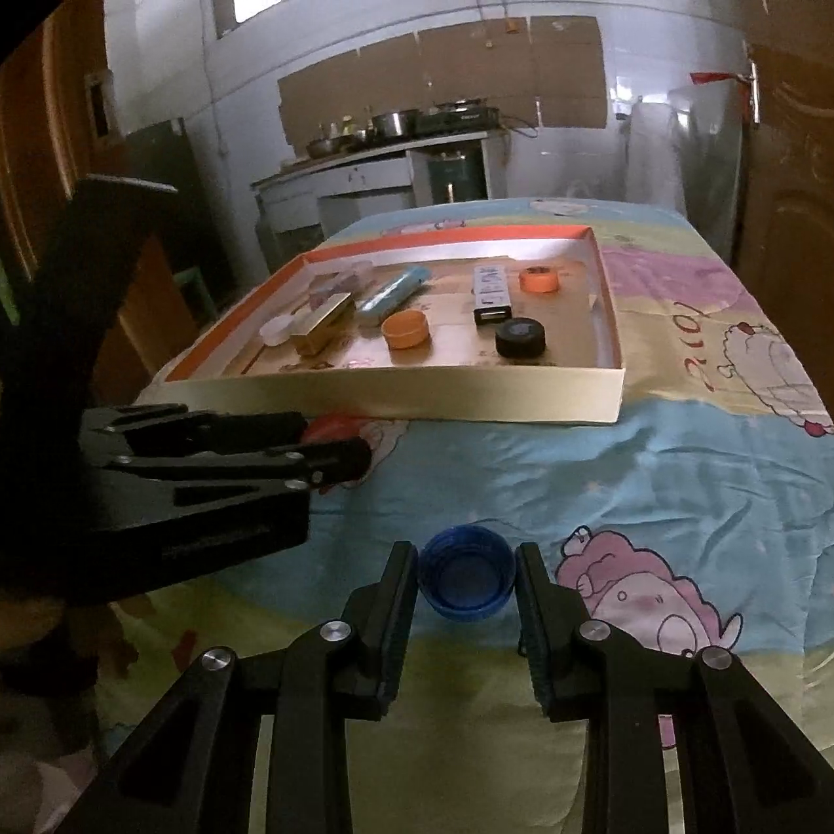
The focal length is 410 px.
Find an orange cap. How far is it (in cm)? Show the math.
Position in the image: (405, 329)
Edge pixels: (383, 335), (427, 323)
Size in pixels = √((427 − 383)² + (335 − 323)²) = 46 px
Real size ≈ 3.0 cm
Distance from the camera = focal length × real size / size in pixels = 410 × 3.0 / 46 = 26.7 cm
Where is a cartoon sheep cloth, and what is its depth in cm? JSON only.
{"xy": [627, 587], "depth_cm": 13.1}
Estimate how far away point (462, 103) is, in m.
1.221
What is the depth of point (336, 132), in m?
1.649
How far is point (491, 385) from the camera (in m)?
0.183
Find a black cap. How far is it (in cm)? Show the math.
Position in the image: (517, 338)
Edge pixels: (495, 338), (544, 338)
Size in pixels = 544 − 495 = 49 px
Real size ≈ 2.9 cm
Distance from the camera = focal length × real size / size in pixels = 410 × 2.9 / 49 = 24.3 cm
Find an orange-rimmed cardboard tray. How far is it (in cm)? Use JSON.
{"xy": [456, 377], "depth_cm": 18.3}
